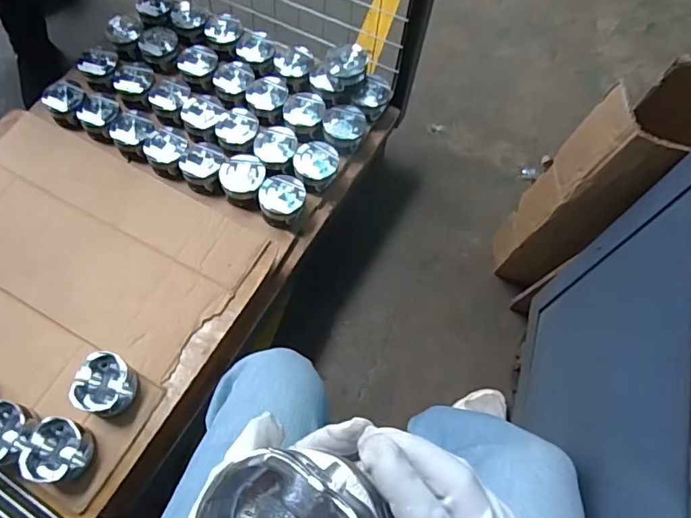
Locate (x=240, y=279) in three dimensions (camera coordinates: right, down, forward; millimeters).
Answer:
(-174, 35, 832)

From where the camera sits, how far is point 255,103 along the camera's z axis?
3.447 feet

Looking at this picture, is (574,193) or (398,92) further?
(398,92)

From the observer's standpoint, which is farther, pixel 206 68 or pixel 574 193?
pixel 206 68

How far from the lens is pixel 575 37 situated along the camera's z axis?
1.45m

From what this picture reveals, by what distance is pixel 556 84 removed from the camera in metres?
1.41

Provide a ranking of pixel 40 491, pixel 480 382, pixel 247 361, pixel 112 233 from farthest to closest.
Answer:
pixel 480 382
pixel 112 233
pixel 40 491
pixel 247 361

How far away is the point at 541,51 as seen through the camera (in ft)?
4.67

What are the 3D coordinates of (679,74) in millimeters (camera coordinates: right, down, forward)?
(366, -202, 608)

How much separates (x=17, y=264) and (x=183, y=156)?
13.96 inches

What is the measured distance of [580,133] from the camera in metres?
0.70

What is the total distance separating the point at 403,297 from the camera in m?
1.12

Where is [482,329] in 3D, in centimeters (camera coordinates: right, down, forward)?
(28.0, 14.7, 107.6)

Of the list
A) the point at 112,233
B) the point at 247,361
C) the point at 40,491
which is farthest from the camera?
the point at 112,233

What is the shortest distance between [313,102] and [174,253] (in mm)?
417

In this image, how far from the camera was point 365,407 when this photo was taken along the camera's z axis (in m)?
1.03

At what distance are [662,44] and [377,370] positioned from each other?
116.5 cm

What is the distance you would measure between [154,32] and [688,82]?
101.4 centimetres

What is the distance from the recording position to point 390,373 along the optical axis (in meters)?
1.05

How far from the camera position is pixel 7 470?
67.6 centimetres

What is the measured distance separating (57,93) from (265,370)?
2.752 ft

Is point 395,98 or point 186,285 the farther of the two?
point 395,98

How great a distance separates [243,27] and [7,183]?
1.949ft
